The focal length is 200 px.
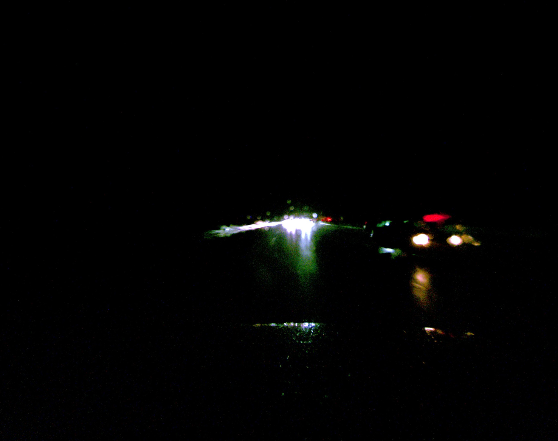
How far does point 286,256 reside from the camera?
9006 millimetres

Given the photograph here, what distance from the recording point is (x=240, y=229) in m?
24.3

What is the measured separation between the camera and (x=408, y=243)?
8671mm

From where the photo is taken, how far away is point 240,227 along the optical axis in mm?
24898

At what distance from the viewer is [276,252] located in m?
10.3

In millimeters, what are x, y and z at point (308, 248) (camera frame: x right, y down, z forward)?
(1670, 1517, 11427)

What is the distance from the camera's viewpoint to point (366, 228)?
11.1 m

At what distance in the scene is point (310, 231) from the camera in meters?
27.6

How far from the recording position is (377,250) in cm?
939

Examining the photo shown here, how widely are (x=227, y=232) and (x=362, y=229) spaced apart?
12.5 m

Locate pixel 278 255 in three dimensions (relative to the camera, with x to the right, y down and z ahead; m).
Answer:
(-0.10, 1.58, 9.35)

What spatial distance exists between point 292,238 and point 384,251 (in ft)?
30.7

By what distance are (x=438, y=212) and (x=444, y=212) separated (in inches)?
49.4

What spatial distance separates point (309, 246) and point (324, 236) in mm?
6316

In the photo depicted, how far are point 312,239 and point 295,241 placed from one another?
6.36ft

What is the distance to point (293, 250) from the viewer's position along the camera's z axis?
35.7 feet

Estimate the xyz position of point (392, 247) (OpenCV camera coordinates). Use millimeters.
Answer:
(5031, 1112, 8796)
